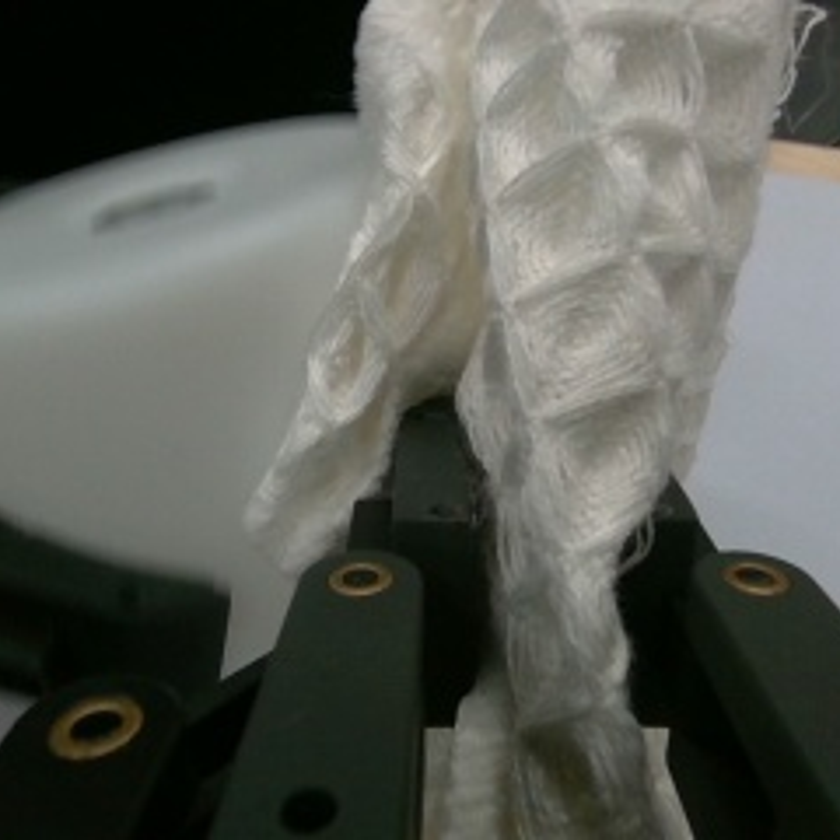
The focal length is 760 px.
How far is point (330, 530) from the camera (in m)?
0.10
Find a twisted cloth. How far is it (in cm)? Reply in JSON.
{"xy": [568, 113], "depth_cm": 7.6}
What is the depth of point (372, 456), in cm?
9.6
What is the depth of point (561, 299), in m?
0.08
